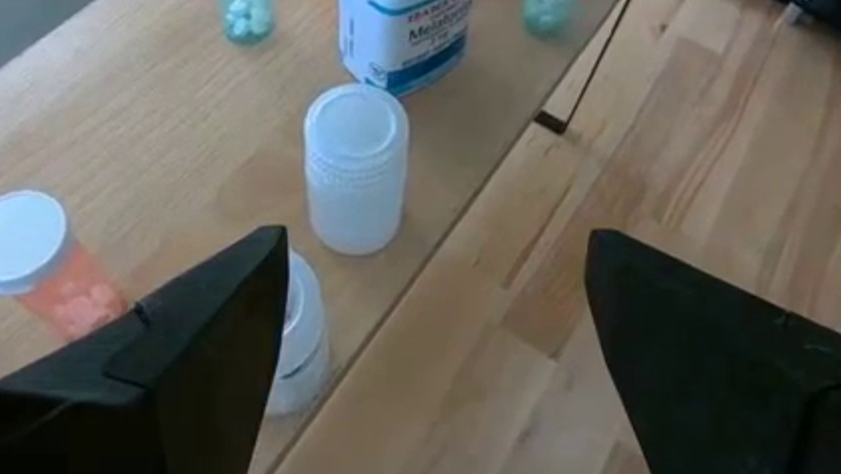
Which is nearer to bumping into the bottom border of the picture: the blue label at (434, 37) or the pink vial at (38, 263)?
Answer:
the pink vial
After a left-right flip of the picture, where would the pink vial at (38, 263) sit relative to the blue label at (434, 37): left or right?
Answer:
right
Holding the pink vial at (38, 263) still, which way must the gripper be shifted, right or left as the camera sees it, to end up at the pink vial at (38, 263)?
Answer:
left
